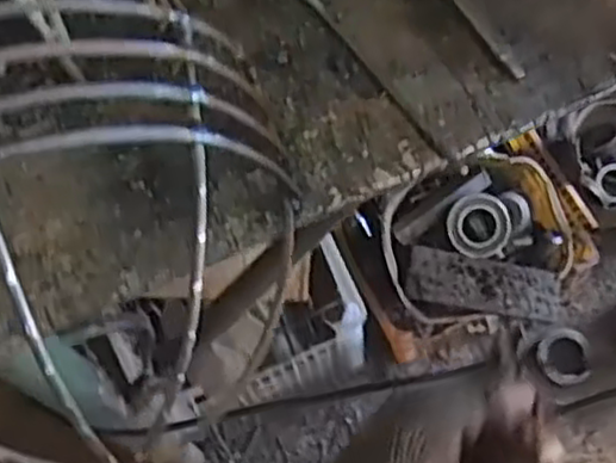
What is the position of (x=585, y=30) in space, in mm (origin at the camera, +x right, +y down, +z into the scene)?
(161, -117, 474)

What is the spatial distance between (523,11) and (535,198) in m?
0.713

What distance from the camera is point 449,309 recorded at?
1.141 m

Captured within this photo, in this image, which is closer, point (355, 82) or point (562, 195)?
point (355, 82)

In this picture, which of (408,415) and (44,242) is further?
(44,242)

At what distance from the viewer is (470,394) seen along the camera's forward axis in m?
0.285

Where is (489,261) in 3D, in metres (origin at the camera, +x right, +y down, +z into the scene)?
(0.248, 0.042, 1.125)

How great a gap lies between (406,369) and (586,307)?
31.1cm

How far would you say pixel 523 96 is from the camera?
45.7 cm

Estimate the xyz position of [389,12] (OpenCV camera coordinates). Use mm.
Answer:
(47, -127, 485)

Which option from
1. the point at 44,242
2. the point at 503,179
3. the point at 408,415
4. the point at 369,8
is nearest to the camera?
the point at 408,415

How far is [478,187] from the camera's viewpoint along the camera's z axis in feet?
3.771

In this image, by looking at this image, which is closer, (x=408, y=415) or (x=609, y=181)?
(x=408, y=415)

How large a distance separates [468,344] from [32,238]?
0.922m

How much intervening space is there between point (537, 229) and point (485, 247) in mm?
91

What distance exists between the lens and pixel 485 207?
3.755ft

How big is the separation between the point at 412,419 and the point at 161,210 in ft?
0.698

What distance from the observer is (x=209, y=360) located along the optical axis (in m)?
1.125

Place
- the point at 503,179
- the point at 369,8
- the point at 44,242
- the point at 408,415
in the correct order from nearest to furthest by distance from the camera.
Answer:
the point at 408,415
the point at 44,242
the point at 369,8
the point at 503,179

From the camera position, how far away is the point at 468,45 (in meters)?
0.472

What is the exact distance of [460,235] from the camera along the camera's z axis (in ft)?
3.767

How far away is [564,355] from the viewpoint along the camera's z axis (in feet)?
4.047

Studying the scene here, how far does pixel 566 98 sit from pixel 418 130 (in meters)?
0.085
